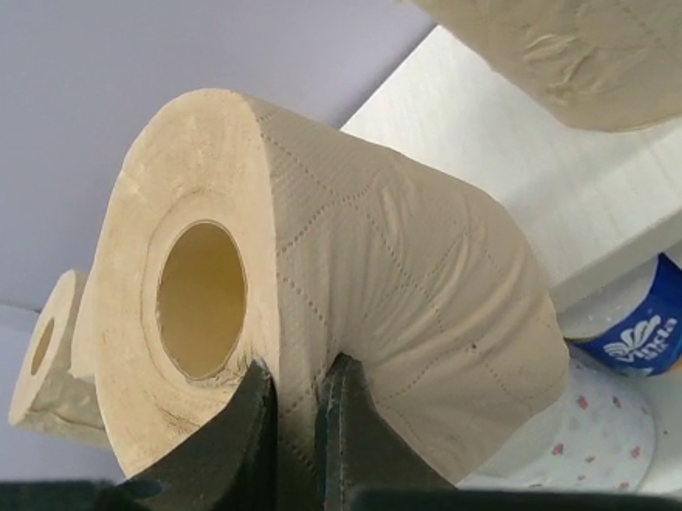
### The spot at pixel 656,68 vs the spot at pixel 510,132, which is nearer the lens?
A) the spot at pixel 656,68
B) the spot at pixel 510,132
A) the spot at pixel 656,68

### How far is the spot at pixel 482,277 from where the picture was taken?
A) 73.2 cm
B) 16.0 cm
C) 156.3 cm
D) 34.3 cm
B) 16.0 cm

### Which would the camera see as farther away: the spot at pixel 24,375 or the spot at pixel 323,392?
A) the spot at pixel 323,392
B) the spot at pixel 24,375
B) the spot at pixel 24,375

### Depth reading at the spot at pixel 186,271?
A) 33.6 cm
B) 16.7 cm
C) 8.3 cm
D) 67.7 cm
B) 16.7 cm

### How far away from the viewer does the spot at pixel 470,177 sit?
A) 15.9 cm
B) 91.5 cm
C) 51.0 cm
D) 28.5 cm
D) 28.5 cm

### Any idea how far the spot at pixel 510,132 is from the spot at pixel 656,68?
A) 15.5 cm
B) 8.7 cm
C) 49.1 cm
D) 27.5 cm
B) 8.7 cm

